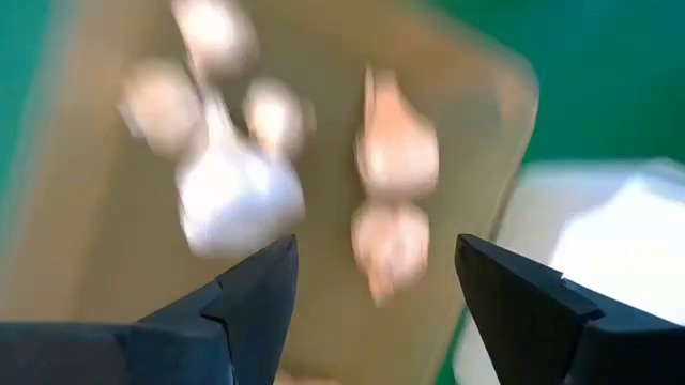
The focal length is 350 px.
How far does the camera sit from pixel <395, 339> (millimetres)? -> Approximately 201 mm.
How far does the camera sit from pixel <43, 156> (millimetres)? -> Approximately 166 mm.
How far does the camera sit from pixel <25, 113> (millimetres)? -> Approximately 161 mm.
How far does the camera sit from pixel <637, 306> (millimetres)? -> Approximately 225 mm.
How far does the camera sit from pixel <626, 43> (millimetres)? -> Approximately 267 mm.
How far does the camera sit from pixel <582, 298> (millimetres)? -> Approximately 65 mm.
